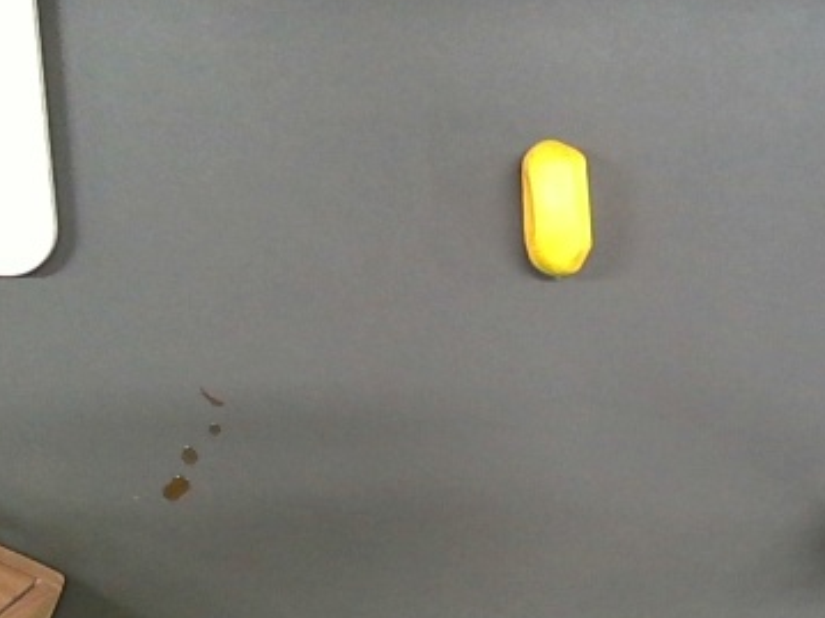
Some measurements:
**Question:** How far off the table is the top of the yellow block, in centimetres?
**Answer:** 4.8

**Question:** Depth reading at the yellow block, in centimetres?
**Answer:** 52.7

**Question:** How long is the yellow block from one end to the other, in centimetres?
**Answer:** 8.2

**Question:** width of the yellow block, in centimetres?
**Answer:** 3.9

